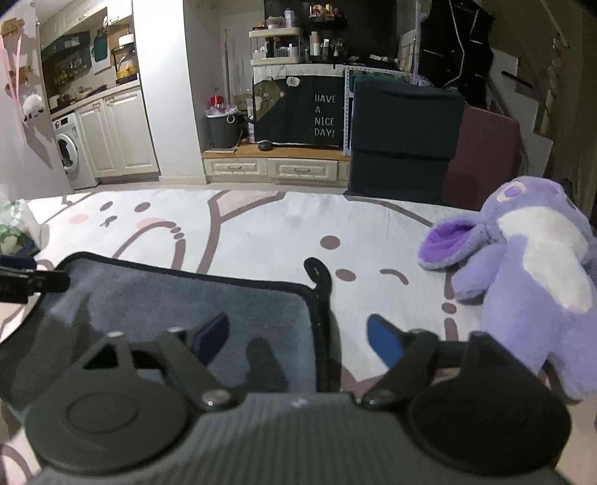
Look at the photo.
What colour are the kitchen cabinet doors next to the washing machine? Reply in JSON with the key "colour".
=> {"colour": "white"}
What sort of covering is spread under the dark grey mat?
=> The mat lies on a pale cover printed with simple cartoon faces and brown outlines.
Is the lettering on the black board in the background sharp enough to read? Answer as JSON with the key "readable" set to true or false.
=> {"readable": true}
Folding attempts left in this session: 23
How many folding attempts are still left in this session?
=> 23 attempts
point (250, 364) vs point (310, 57), which is further away
Answer in a sentence.
=> Of the two, point (250, 364) and point (310, 57), the farther is point (310, 57).
Distance of the dark chair located at (403, 141) from camera < 60 cm? Yes or no?
=> no
Does point (264, 314) appear deeper in the image than point (221, 403)? Yes or no?
=> yes
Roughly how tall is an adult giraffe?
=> An adult giraffe usually stands about 4.3 to 5.5 metres tall.
From this vantage point, how far off is the purple plush toy located at (530, 276)? Answer in a sentence.
=> In camera coordinates, the purple plush toy located at (530, 276) has a depth of 14.7 cm.
